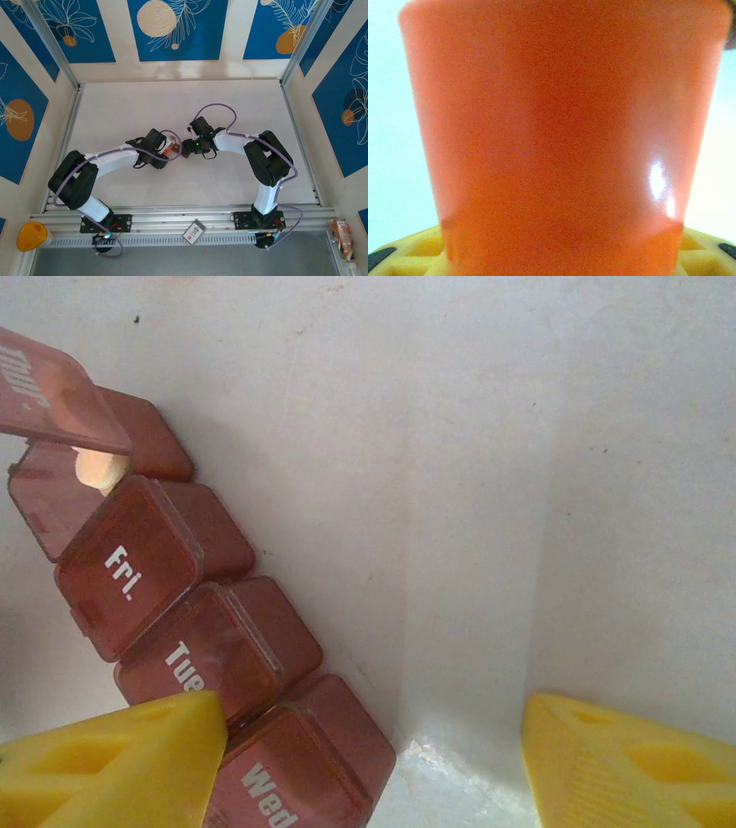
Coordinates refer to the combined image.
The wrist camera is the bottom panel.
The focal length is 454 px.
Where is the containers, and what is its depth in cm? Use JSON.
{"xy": [173, 621], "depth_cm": 9.0}
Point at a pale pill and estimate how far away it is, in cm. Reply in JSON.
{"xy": [98, 470], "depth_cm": 9.4}
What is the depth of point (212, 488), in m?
0.11
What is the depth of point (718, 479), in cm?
7.6
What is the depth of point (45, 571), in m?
0.14
